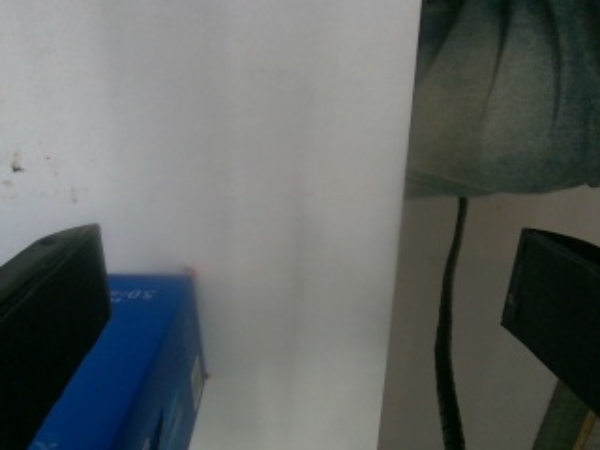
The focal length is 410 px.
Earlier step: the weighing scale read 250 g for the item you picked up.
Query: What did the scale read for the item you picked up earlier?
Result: 250 g
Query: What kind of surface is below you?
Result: A plain white surface
Query: What distance separates the spot at pixel column 2, row 72 from the camera?
Result: 233 mm
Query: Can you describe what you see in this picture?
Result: A blue box sits on a white surface near my dark gripper fingers, with a black cable and what looks like someone's denim clothing off to the right.
